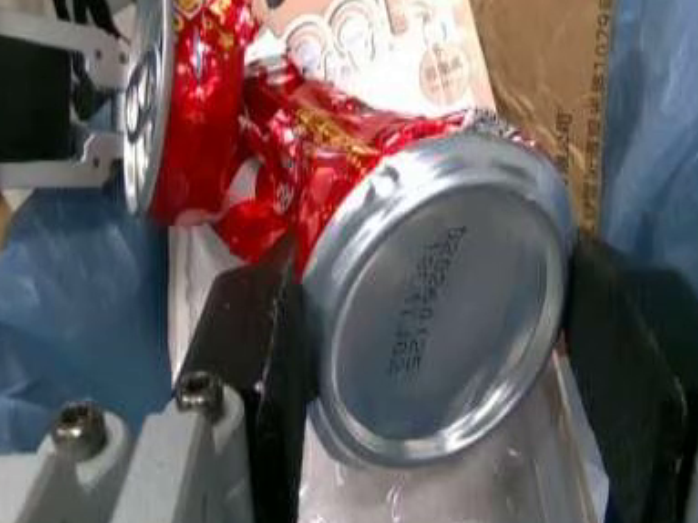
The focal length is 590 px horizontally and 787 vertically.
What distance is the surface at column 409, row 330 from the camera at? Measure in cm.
Its depth is about 14.1 cm.
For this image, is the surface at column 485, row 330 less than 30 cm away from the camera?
Yep.
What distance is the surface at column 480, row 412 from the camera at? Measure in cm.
That's 15.1 cm.
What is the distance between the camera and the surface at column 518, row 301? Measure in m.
0.142 m or so.
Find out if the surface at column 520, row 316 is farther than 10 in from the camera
Nope.
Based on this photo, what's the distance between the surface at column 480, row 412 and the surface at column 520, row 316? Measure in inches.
Somewhere around 0.9 in.
